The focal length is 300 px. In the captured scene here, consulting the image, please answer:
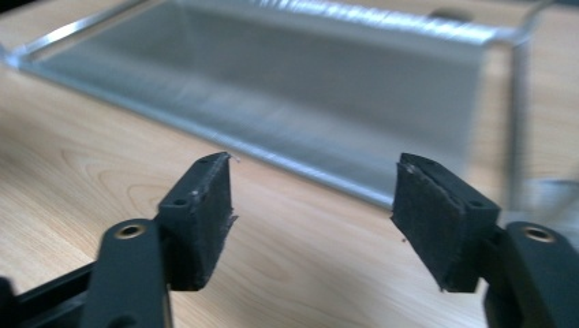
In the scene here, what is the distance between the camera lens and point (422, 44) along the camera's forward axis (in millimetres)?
315

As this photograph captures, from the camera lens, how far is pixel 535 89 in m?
0.26

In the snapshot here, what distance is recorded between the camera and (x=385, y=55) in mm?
302

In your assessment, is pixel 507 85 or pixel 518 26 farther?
pixel 518 26

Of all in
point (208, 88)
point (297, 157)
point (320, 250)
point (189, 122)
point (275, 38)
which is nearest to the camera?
point (320, 250)

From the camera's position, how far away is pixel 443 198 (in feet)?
0.26

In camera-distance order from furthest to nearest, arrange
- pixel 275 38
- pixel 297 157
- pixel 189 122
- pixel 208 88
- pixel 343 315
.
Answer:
pixel 275 38, pixel 208 88, pixel 189 122, pixel 297 157, pixel 343 315

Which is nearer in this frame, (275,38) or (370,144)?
(370,144)

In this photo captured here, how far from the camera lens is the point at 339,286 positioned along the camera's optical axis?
5.97 inches

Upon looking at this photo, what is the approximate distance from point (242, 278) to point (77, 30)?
380 mm

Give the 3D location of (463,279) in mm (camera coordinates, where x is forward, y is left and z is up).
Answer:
(75, -44, -29)

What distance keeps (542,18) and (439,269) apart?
419mm

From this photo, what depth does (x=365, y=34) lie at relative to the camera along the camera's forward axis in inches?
13.09

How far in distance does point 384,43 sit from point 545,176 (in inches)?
7.80

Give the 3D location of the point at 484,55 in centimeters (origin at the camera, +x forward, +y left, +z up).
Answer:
(29.7, -19.7, 10.9)

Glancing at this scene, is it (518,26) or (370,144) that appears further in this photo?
(518,26)

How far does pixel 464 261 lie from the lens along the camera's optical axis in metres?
0.07

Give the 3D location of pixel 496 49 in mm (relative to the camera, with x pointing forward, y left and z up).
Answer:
(302, -213, 117)

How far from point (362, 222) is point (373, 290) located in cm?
3.9

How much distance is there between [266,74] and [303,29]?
0.10 metres

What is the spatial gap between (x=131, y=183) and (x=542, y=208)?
0.26 metres

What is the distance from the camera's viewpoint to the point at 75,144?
0.746 ft

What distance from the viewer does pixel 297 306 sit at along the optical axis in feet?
0.48
